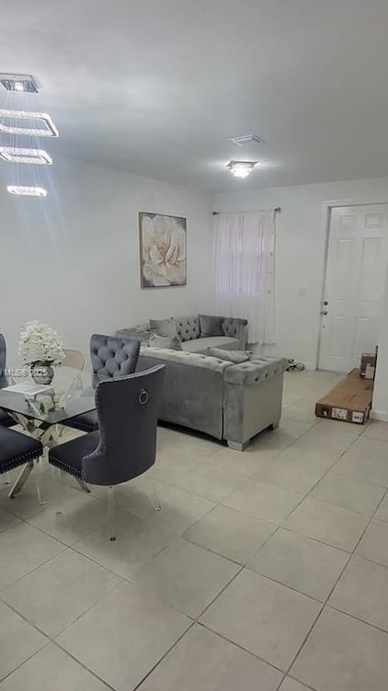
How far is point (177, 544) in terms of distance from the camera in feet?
7.19

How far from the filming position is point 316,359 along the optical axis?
5946 mm

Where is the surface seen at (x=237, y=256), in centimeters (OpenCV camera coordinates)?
(71, -137, 645)

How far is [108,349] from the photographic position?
3475 millimetres

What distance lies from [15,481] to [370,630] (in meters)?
2.37

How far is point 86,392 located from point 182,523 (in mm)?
1169

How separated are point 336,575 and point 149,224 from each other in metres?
4.75

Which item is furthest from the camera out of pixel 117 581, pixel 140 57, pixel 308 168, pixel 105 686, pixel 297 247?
pixel 297 247

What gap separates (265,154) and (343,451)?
9.88 ft

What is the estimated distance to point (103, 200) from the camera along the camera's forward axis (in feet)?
16.4

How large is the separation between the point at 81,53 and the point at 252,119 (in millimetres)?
1408

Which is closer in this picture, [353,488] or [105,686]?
[105,686]

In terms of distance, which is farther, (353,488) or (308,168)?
(308,168)

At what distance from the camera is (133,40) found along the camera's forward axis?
2.16m

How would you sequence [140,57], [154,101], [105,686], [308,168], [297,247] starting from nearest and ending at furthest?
[105,686]
[140,57]
[154,101]
[308,168]
[297,247]

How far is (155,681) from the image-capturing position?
1440 millimetres

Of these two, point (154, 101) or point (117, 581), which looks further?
point (154, 101)

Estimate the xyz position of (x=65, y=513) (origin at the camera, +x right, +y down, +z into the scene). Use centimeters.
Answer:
(-79, 105, 251)

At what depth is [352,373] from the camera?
16.9 feet

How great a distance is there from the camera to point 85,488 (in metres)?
2.79

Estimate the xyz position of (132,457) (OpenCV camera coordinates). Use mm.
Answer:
(-330, 625, 2227)

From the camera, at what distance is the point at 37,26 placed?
207cm

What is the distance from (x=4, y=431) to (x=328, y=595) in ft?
6.99
